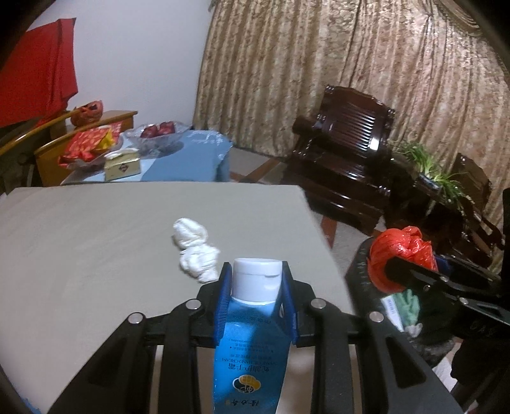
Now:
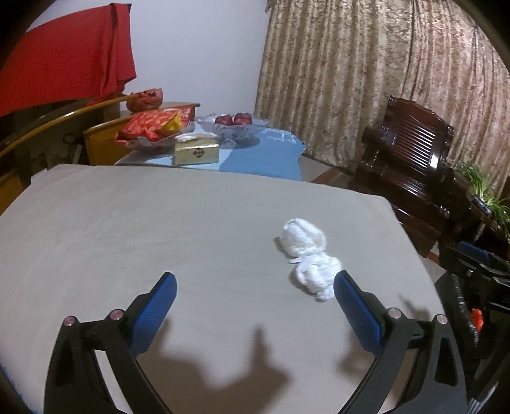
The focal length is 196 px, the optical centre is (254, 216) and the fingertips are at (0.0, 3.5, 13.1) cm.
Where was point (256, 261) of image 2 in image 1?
[155, 255]
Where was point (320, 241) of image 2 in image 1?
[202, 235]
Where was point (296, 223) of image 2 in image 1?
[180, 222]
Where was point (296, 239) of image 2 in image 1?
[181, 235]
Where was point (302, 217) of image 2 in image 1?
[188, 216]
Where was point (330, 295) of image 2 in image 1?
[208, 277]
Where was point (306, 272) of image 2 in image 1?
[187, 260]
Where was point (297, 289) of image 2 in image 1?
[184, 274]
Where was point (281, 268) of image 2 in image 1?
[173, 259]
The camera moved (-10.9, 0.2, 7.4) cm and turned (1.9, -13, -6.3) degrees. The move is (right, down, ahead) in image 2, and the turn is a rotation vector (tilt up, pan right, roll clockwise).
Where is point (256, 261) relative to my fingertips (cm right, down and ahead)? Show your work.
Match in image 1: (155, 255)
Lens distortion: too large to triangulate
Estimated depth ≈ 26.6 cm
Right of the camera = (x − centre x) × depth / focal length = (256 − 254) × 26.6 / 196 = 0.3 cm
Down from the camera = (y − centre y) × depth / focal length = (261 − 216) × 26.6 / 196 = 6.1 cm
From the fingertips = (right, down, depth) − fingertips = (0.3, 6.1, 26.6) − (0.0, 3.5, 13.1) = (0.3, 2.6, 13.5) cm
Is that point where the fingertips would close? no
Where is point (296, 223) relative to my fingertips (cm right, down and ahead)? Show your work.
Match in image 1: (180, 222)
Lens distortion: too large to triangulate
Estimated depth ≈ 26.5 cm
Right of the camera = (x − centre x) × depth / focal length = (296 − 254) × 26.5 / 196 = 5.7 cm
Down from the camera = (y − centre y) × depth / focal length = (223 − 216) × 26.5 / 196 = 0.9 cm
From the fingertips = (right, down, depth) − fingertips = (5.7, 0.9, 26.5) − (0.0, 3.5, 13.1) = (5.7, -2.6, 13.4) cm
Is that point where the fingertips would close? no
